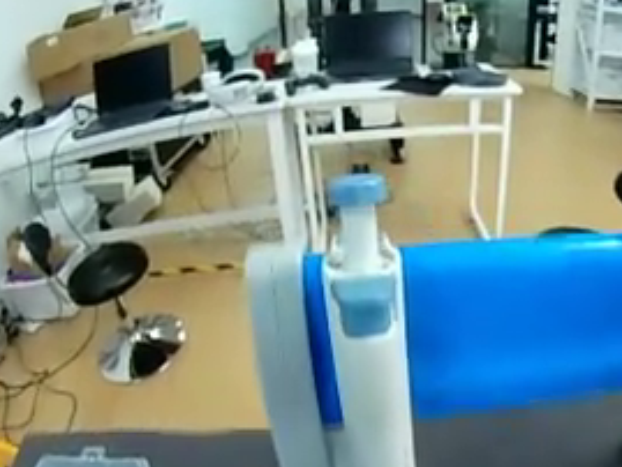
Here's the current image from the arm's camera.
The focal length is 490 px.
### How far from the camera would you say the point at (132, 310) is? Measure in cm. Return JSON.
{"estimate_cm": 202.4}

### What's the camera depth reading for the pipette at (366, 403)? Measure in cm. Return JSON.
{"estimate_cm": 15.2}

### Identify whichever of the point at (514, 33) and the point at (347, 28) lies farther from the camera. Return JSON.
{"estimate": "point at (514, 33)"}

